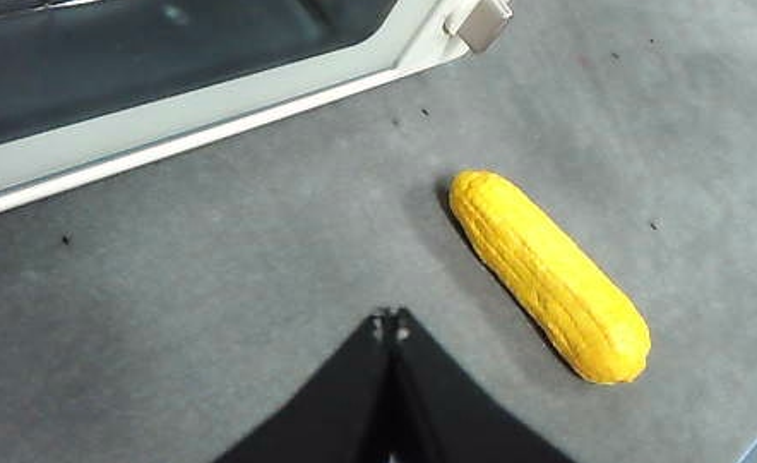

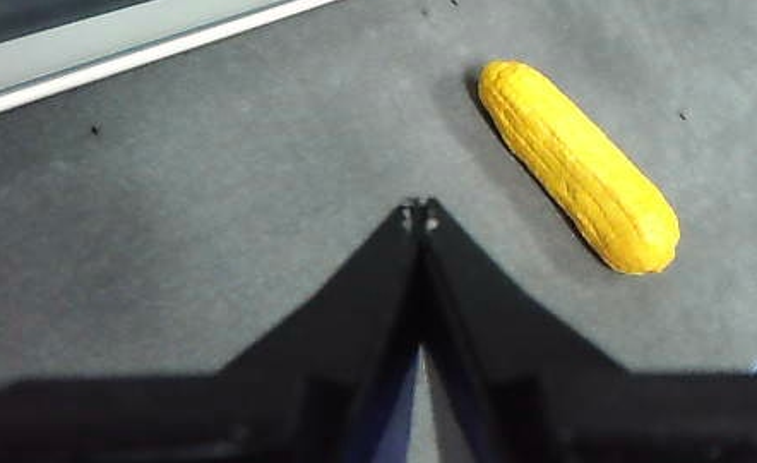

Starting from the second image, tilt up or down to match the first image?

up

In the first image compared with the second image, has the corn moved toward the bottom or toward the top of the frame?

toward the bottom

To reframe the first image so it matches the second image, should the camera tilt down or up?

down

